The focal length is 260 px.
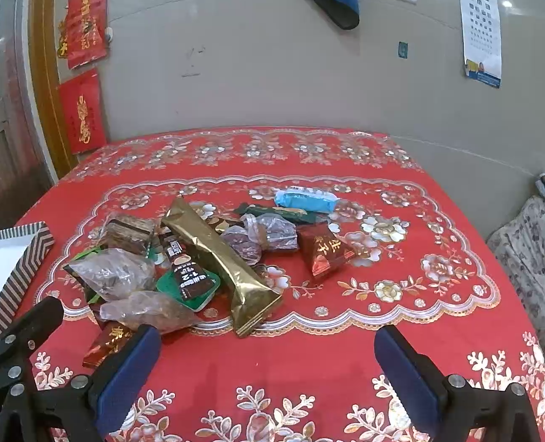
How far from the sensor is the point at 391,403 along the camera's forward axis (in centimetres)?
14.3

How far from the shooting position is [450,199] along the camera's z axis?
0.388m

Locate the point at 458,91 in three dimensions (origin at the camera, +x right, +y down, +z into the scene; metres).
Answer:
(0.567, -0.422, 0.574)

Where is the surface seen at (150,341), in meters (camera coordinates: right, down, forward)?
(-0.052, 0.050, 0.092)

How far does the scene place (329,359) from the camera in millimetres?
178

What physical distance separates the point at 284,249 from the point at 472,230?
30.7 centimetres

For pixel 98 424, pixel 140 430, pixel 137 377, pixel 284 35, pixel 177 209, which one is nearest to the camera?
pixel 98 424

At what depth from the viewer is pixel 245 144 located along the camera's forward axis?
0.555m

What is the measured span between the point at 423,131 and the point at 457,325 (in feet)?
2.186

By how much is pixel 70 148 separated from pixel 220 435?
924 millimetres

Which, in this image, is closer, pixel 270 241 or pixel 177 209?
pixel 270 241

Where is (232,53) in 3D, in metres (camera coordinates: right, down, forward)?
(-0.099, -0.438, 0.565)

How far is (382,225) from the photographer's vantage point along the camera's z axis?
0.321m

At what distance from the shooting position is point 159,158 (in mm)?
504

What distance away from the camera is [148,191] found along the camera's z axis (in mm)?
389

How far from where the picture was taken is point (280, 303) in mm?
222

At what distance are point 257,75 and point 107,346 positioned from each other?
2.168 ft

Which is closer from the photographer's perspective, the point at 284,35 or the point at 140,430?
the point at 140,430

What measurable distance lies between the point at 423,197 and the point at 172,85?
65.6 centimetres

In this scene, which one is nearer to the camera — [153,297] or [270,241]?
[153,297]

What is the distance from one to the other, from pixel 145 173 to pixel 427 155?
786 millimetres

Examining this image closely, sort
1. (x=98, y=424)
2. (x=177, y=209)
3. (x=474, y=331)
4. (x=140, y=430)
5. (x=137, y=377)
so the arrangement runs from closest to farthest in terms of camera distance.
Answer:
(x=98, y=424), (x=137, y=377), (x=140, y=430), (x=474, y=331), (x=177, y=209)

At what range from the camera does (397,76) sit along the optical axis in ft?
1.899
